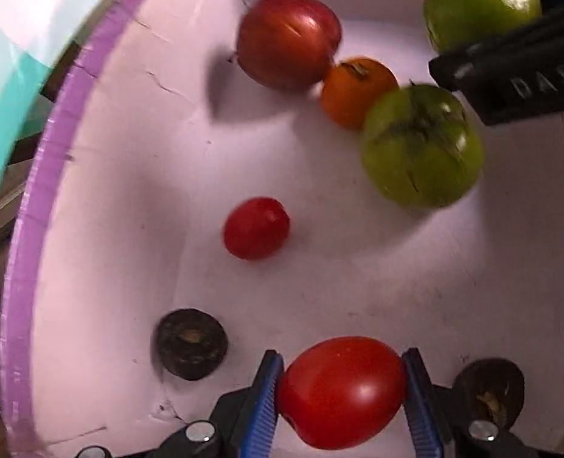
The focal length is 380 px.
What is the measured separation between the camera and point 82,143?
137mm

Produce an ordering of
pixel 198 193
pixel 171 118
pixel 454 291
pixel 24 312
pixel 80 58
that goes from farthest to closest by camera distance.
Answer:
pixel 198 193 → pixel 171 118 → pixel 454 291 → pixel 80 58 → pixel 24 312

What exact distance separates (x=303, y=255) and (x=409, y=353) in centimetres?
10.3

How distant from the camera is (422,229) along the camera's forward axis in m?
0.194

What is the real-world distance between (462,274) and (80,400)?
195 mm

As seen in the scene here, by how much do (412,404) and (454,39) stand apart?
131 mm

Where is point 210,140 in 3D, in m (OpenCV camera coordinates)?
(-0.047, -0.058, 0.237)

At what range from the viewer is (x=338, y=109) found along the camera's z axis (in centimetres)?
20.0

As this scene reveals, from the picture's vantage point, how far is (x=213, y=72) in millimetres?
232

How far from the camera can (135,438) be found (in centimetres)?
14.7

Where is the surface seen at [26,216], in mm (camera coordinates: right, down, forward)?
(-92, -7, 111)

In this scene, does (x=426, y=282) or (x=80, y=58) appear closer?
(x=80, y=58)

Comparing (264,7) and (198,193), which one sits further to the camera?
(198,193)

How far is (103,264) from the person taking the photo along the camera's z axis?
6.05 inches

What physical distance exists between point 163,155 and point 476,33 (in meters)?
0.162

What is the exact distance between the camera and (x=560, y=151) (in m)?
0.189

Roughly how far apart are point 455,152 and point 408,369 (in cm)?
9.8

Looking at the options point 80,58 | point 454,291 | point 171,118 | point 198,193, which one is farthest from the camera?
point 198,193

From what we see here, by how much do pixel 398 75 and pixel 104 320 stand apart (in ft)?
0.734

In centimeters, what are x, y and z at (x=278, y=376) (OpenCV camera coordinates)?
(-0.2, 4.4, 10.7)

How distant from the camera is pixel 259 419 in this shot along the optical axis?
8.3 centimetres

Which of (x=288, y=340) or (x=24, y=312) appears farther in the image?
(x=288, y=340)

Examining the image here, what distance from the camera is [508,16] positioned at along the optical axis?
0.337 feet
